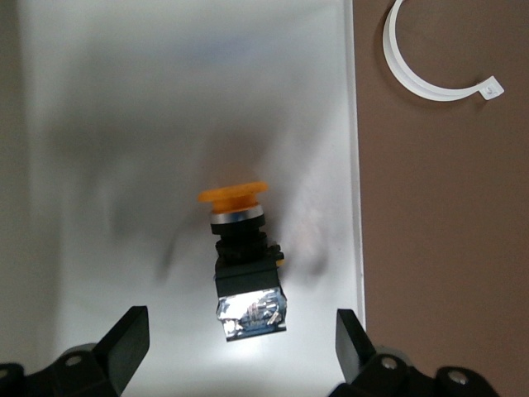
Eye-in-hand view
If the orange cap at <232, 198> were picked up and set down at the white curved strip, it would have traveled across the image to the right.
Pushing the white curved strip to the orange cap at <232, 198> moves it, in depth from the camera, closer
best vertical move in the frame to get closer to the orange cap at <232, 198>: up
